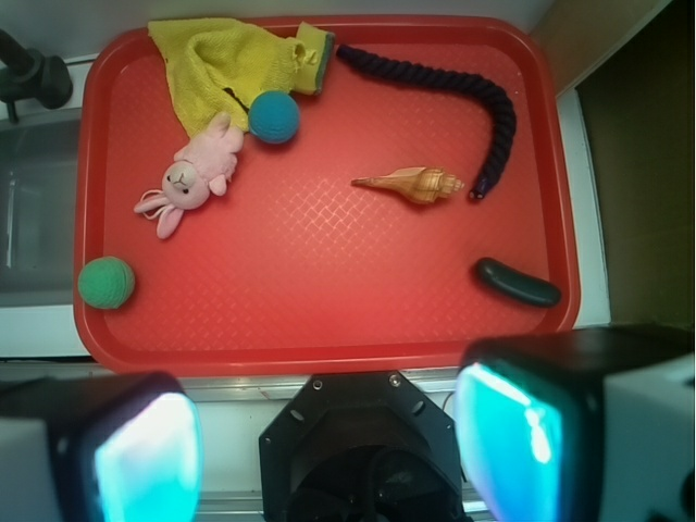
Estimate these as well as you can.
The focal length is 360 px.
Operator: Quick one: depth of the shell at (x=419, y=185) (millimeters)? Leave out the unit.
Robot: 276
Operator: From this vantage point, how far off is the green ball at (x=107, y=282) (millimeters)? Leave out the unit.
Robot: 256
Operator: How far from the camera would you say the yellow cloth at (x=228, y=53) is (millimeters)? Leave out the unit.
Robot: 275
Operator: What depth does the camera see the surface at (x=405, y=94) at (millimeters)? Leave out the unit.
Robot: 305
